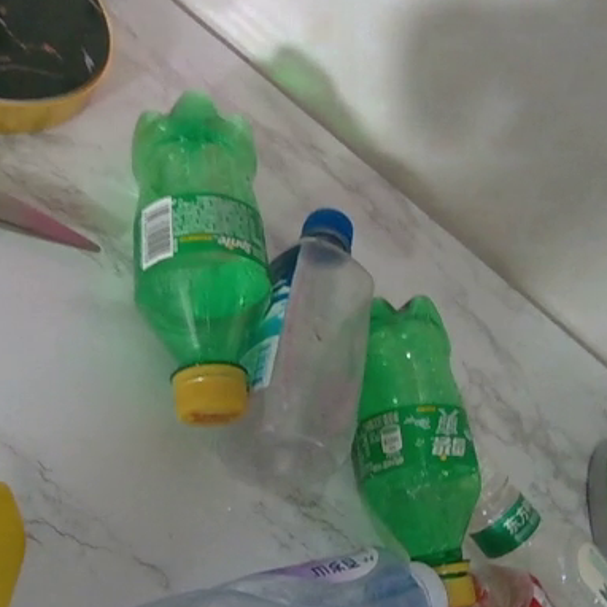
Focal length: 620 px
Is pulling the green bottle near (199,240) to the right in the photo a way to move it away from the blue-capped bottle near (309,345)? Return JSON.
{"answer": "no"}

If you traced a finger across the picture starting from its right side, would it hit the blue-capped bottle near (309,345) after the green bottle near (199,240)? Return JSON.
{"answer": "no"}

